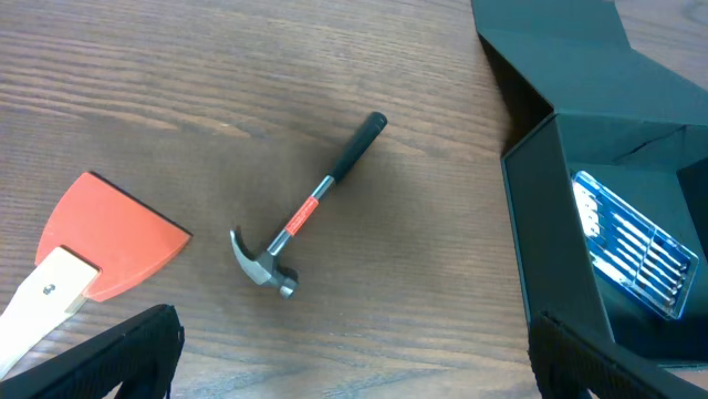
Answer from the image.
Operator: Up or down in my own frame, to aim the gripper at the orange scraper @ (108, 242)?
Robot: down
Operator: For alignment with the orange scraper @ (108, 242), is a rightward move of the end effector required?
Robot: no
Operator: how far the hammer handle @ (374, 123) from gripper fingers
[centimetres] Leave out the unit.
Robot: 25.9
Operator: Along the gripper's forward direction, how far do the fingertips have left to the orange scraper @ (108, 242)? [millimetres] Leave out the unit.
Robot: 146
